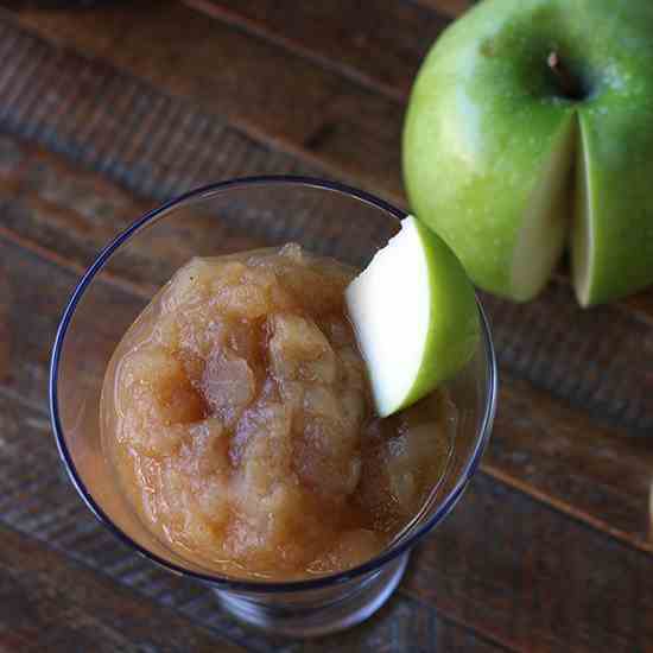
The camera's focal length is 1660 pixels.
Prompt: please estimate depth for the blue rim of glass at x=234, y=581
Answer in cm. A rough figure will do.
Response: It's roughly 31 centimeters from the lens.

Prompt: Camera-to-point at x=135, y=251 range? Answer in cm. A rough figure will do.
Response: I'd say 36 centimeters.

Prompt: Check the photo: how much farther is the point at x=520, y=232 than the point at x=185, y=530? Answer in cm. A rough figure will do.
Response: Roughly 6 centimeters.

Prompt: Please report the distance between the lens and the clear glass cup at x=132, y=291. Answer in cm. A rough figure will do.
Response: 36 centimeters from the camera.

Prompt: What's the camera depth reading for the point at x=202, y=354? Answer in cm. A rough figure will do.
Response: 33 centimeters from the camera.

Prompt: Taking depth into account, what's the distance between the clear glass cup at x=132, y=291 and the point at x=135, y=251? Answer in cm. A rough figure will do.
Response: Looks like 1 centimeter.

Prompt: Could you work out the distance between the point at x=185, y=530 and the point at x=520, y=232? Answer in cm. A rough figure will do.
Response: Estimated: 11 centimeters.

